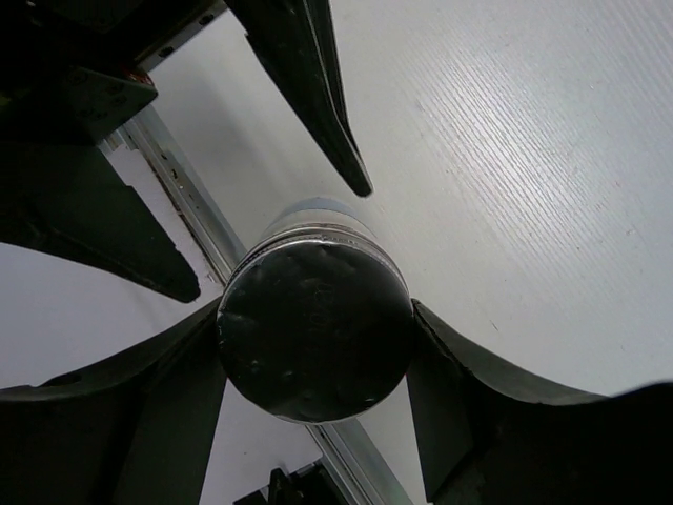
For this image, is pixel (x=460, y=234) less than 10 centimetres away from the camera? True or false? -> False.
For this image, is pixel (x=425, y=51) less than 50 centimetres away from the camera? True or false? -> True.
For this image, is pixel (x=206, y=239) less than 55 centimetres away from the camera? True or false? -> True.
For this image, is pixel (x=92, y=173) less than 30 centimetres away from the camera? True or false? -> True.
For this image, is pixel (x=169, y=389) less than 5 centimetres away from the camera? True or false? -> False.
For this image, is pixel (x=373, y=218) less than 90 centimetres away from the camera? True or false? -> True.
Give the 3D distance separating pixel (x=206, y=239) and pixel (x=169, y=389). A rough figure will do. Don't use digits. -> Thirty-four centimetres.
